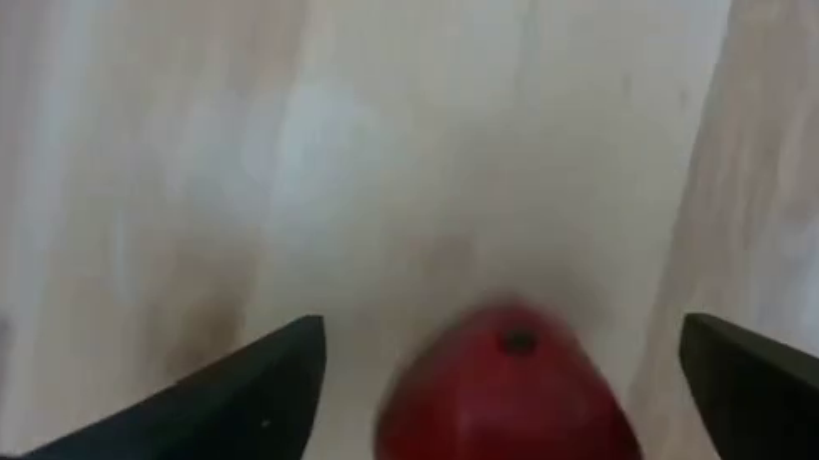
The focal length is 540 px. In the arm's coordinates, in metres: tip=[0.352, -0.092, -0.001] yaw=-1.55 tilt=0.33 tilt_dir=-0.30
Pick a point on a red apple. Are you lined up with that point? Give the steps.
Red apple: at (507, 415)
Spot straight below the gripper: (513, 329)
Gap right in the image ≈ -0.005 m
Gap up in the image ≈ -0.010 m
Image right, in the arm's axes = (cos(yaw), sin(yaw)) = (cos(-1.55), sin(-1.55)) = (0.021, -1.000)
Image up, in the arm's axes = (-sin(yaw), cos(yaw)) = (1.000, 0.021)
Move = gap right · image right + gap up · image up = -0.005 · (0.021, -1.000) + (-0.010) · (1.000, 0.021) = (-0.010, 0.005) m
New position = tip + move = (0.352, -0.092) + (-0.010, 0.005) = (0.342, -0.087) m
Length of the move = √((-0.010)² + 0.005²) = 0.011 m
Lined up (within 0.02 m)? 0.011 < 0.02, so yes
